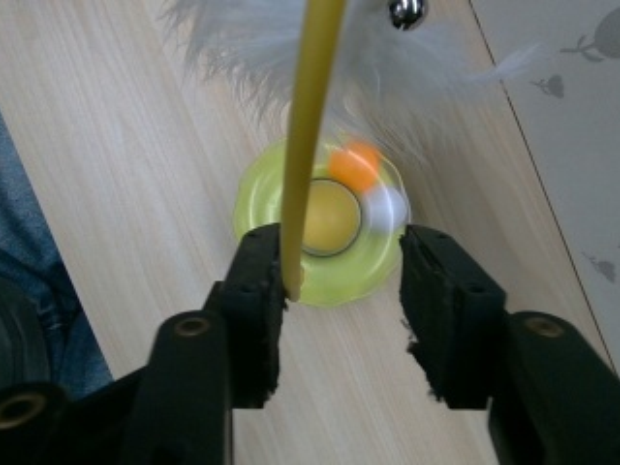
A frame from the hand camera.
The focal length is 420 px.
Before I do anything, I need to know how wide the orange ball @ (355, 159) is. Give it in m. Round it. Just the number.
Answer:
0.02
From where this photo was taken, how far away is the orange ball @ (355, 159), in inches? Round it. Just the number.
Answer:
8
